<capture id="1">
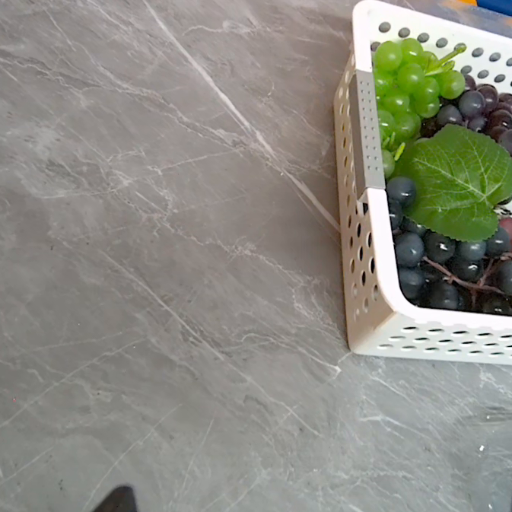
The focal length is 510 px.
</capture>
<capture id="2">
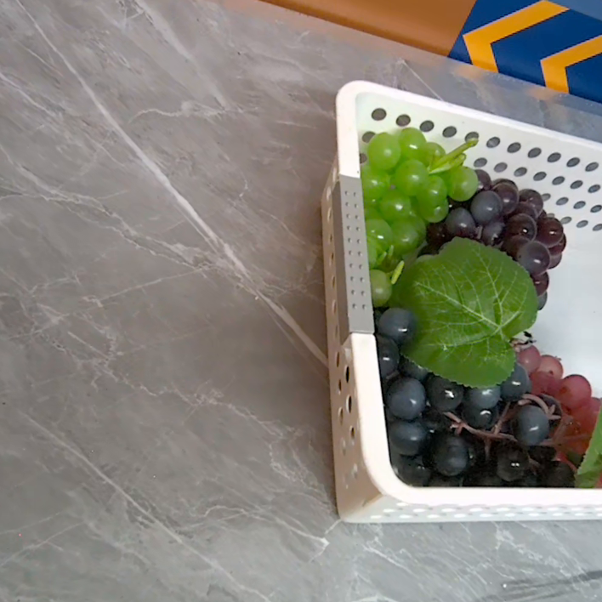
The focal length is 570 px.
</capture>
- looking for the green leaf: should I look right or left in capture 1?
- Right
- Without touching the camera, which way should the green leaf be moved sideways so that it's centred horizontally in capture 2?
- Left
